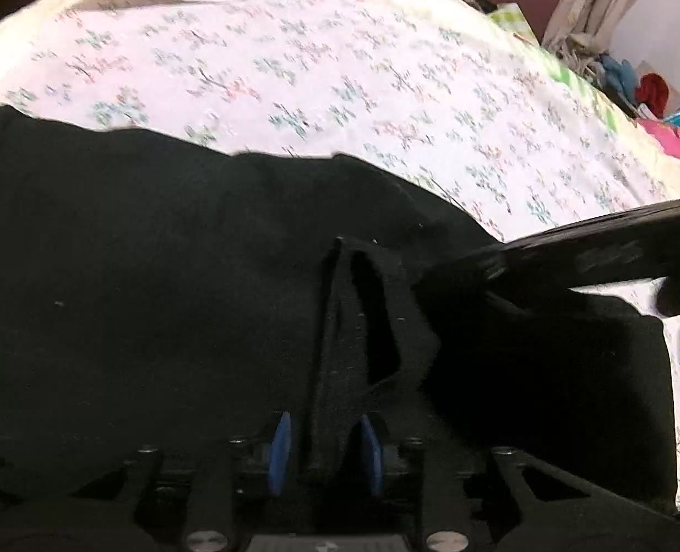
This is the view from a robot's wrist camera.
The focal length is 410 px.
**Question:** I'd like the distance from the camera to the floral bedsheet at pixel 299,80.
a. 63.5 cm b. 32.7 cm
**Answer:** b

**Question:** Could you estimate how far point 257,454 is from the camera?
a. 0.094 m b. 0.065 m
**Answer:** a

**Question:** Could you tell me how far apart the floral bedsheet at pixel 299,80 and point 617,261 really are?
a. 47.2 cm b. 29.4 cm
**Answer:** b

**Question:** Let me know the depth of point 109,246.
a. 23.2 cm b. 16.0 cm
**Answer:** b

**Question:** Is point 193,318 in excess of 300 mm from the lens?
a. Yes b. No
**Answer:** b

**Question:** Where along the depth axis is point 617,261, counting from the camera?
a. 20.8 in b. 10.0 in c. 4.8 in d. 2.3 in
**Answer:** c

